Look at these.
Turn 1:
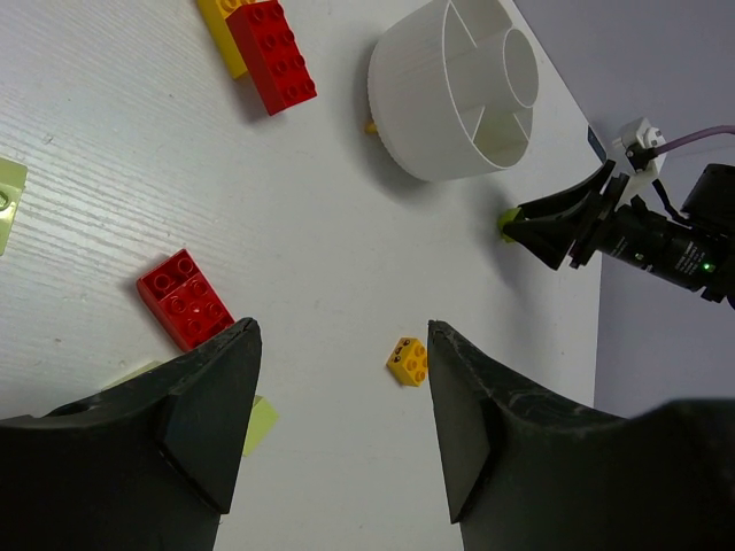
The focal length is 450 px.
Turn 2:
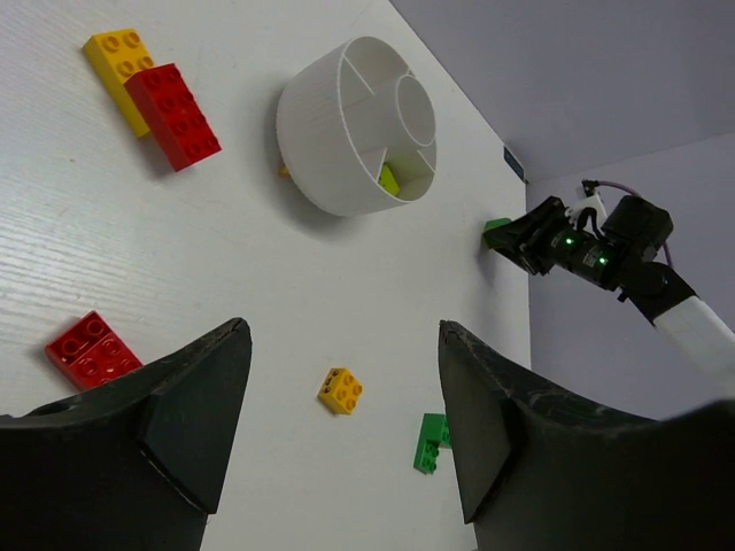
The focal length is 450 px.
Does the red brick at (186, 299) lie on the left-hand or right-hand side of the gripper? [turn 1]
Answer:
left
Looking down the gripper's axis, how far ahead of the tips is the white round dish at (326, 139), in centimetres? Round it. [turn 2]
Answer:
23
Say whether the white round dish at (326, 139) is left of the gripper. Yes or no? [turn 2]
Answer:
yes
